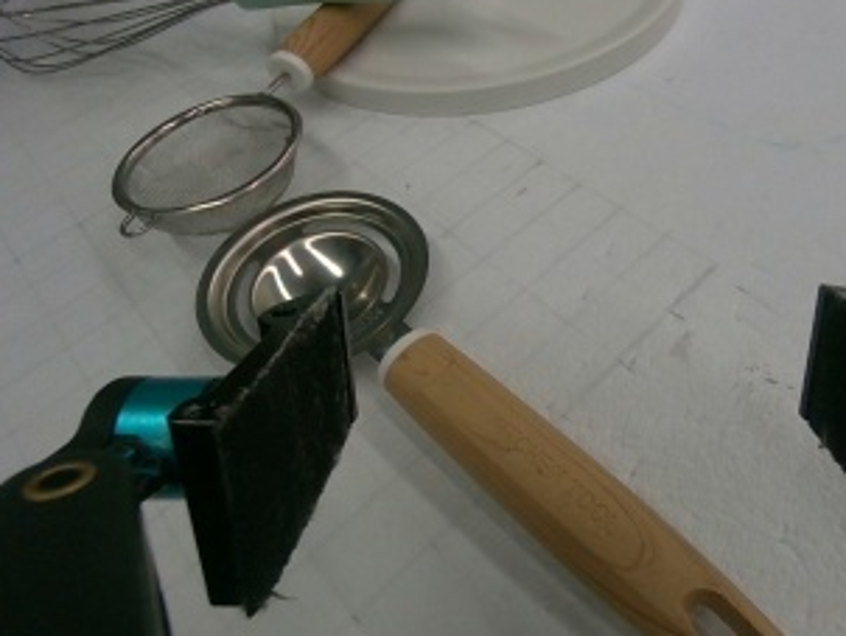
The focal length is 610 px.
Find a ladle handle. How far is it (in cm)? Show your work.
Position in the image: (558, 491)
Opposite edges: (539, 540), (603, 469)
Size in the image = √((603 - 539)² + (540 - 469)²) = 96 px
Actual size ≈ 2.1 cm
Distance = focal length · actual size / size in the image = 610 · 2.1 / 96 = 13.3 cm
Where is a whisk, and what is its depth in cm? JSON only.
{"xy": [54, 12], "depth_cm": 35.9}
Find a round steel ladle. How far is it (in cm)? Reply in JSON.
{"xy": [617, 544], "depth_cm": 13.0}
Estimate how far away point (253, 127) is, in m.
0.24
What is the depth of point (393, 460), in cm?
16.5
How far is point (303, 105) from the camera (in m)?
0.27
